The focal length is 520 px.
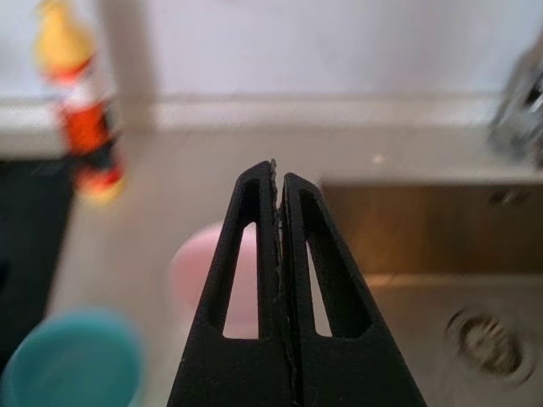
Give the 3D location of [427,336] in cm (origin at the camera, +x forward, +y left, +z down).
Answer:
(74.8, -21.5, 18.6)

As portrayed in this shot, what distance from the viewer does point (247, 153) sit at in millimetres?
661

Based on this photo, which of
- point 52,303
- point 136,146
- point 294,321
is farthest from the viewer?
point 136,146

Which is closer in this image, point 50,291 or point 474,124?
point 50,291

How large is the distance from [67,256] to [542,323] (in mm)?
652

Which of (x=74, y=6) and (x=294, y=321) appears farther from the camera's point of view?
(x=74, y=6)

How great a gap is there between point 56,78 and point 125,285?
21.4 centimetres

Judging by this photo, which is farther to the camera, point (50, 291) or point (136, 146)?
point (136, 146)

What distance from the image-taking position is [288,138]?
687 mm

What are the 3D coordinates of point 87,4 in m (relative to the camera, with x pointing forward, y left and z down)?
(0.550, 0.201, -0.217)

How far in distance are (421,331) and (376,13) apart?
435 mm

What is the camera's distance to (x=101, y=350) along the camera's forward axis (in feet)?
1.47

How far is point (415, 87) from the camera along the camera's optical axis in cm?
67.7

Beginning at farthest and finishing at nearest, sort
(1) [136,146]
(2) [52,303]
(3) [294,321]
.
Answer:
(1) [136,146] → (2) [52,303] → (3) [294,321]

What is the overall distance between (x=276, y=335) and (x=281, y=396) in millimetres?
12

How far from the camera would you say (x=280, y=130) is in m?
0.70

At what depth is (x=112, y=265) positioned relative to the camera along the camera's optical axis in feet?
1.76

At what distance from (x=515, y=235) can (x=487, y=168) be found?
134 mm

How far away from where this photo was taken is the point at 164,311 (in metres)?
0.51

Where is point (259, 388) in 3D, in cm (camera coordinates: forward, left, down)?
(7.7, 0.2, 2.7)

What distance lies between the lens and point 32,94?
629 millimetres

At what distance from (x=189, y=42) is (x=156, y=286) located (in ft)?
0.93

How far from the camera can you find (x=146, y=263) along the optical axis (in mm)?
542
